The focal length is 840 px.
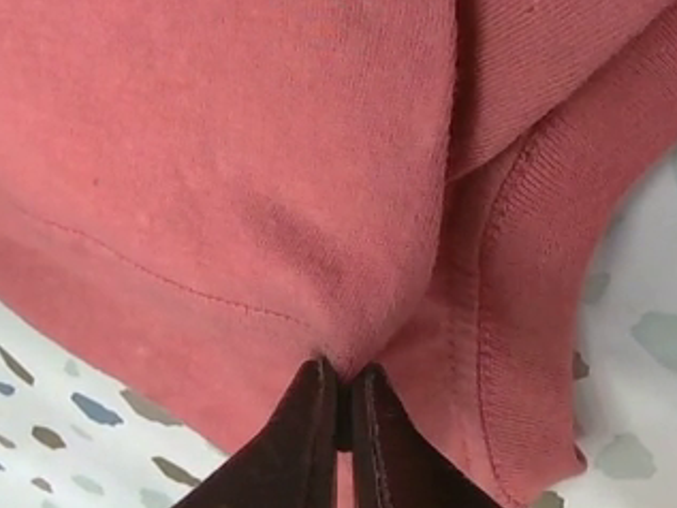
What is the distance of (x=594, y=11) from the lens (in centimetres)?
10.1

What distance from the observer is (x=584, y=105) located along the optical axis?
11.6 centimetres

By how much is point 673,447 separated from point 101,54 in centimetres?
12.8

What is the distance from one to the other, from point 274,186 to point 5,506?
0.933 feet

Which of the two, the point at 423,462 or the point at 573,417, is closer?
the point at 423,462

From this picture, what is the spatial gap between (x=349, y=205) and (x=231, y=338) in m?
0.049

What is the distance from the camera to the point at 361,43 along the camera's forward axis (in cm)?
11.6

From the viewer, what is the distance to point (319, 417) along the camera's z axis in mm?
112

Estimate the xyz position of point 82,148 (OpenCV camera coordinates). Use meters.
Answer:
(-0.046, -0.019, 0.152)

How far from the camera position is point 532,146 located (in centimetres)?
12.4

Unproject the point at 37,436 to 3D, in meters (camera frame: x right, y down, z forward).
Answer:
(-0.105, 0.064, 0.294)

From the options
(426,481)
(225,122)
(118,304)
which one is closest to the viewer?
(426,481)

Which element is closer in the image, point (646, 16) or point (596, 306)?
point (646, 16)

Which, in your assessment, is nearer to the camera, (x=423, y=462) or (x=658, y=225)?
(x=423, y=462)

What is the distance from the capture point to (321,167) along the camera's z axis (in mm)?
132

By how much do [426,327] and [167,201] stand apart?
0.175 ft

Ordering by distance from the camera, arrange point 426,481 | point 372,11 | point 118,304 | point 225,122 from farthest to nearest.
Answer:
point 118,304 → point 225,122 → point 372,11 → point 426,481

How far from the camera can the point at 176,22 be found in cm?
12.9

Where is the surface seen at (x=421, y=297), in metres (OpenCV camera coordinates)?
(0.014, 0.007, 0.142)

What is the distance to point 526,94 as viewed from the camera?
4.44 inches

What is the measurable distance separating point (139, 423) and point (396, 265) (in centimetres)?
14.5

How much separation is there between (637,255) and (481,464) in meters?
0.059

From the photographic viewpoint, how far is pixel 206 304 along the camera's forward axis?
159 mm
